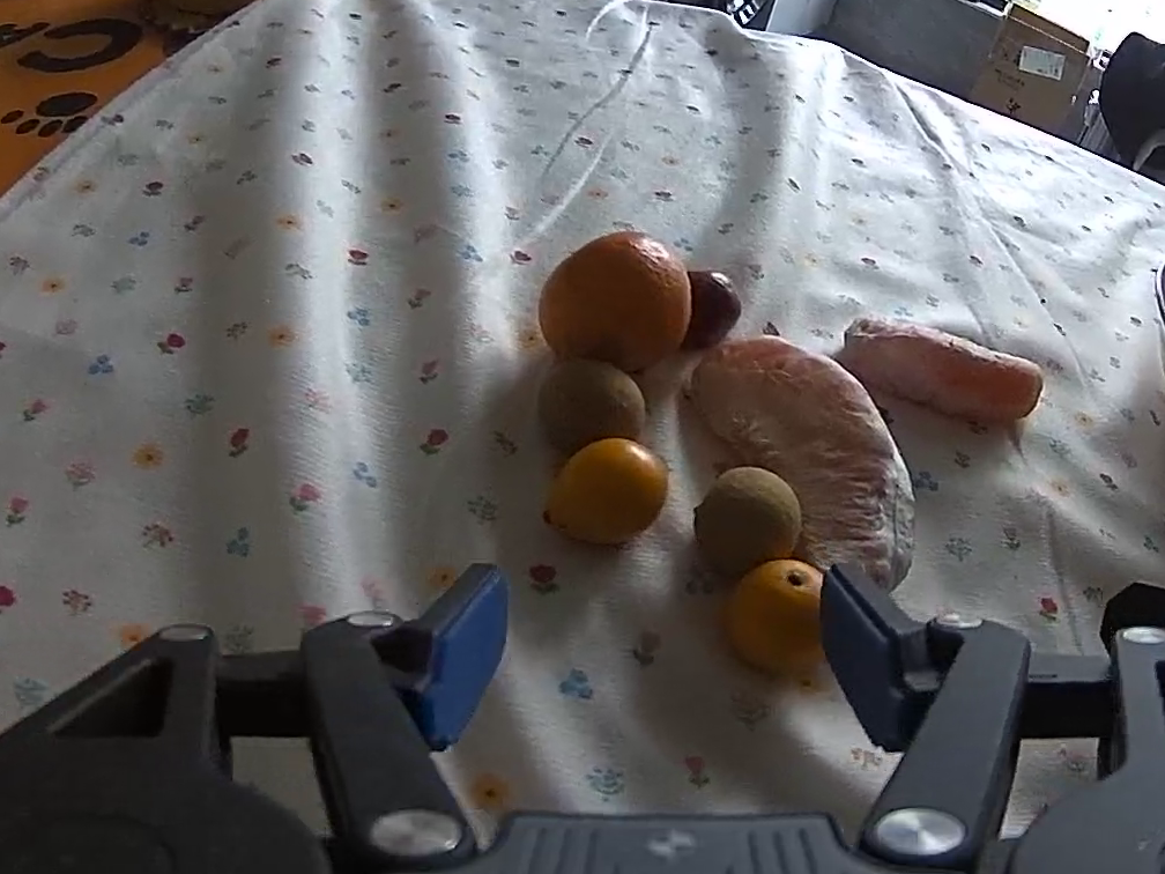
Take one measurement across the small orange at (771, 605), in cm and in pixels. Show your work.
Physical span ~ 2.5 cm
Endpoints: (771, 562), (773, 673)
Span in pixels = sqrt((773 - 771)**2 + (673 - 562)**2) = 111 px
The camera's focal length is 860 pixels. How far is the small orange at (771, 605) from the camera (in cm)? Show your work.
Depth = focal length * physical span / span in pixels = 860 * 2.5 / 111 = 19.4 cm
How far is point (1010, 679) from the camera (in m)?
0.08
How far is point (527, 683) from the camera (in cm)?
17.2
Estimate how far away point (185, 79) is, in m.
0.30
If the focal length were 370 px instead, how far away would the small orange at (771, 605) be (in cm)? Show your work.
Depth = focal length * physical span / span in pixels = 370 * 2.5 / 111 = 8.3 cm
